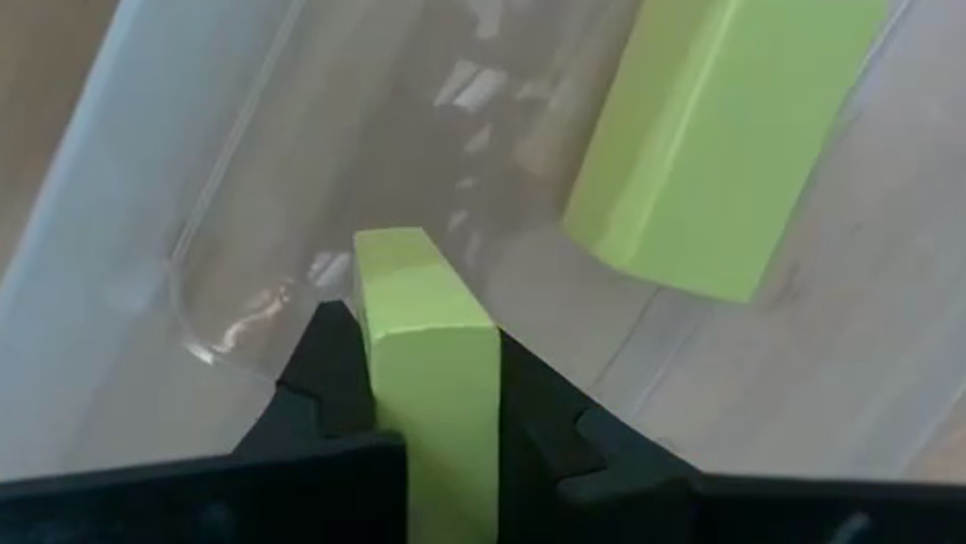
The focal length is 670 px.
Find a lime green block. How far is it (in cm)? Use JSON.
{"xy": [756, 21], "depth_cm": 11.3}
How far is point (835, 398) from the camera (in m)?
0.182
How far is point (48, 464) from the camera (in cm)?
16.0
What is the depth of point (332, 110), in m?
0.144
